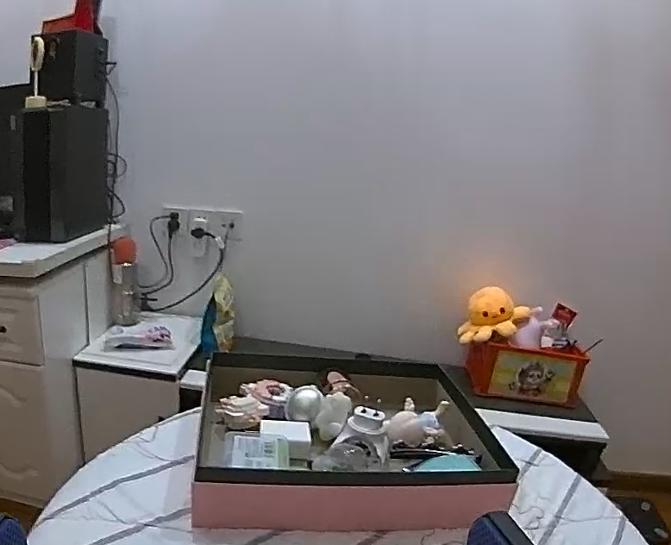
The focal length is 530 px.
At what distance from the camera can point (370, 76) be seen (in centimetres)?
147.9

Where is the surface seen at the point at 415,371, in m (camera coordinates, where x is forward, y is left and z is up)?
(0.640, -0.099, -0.118)

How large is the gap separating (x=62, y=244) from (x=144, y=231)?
1.143 ft

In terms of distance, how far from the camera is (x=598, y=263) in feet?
5.149

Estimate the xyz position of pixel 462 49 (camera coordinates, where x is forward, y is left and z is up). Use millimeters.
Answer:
(1453, -392, 664)

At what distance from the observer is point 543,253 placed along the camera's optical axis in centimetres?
157.0

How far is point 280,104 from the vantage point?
150.1cm

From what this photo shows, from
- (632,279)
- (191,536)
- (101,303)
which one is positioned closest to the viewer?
(191,536)

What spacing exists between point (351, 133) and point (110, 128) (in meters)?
0.732

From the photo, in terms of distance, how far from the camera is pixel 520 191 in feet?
5.035

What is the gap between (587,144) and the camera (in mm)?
1494

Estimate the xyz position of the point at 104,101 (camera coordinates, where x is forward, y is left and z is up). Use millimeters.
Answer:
(1478, 680, 554)

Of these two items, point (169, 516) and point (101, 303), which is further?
point (101, 303)

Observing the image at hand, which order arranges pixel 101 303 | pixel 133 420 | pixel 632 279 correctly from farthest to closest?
pixel 632 279
pixel 101 303
pixel 133 420

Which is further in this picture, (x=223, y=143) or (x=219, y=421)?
(x=223, y=143)

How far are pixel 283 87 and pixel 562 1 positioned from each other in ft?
3.049

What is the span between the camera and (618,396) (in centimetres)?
165.7

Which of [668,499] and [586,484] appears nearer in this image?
[586,484]

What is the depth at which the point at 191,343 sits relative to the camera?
1.431 meters

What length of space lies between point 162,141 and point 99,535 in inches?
54.00

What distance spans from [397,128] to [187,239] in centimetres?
70.9

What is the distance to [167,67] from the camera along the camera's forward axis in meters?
1.478

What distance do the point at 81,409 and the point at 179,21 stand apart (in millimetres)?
1183
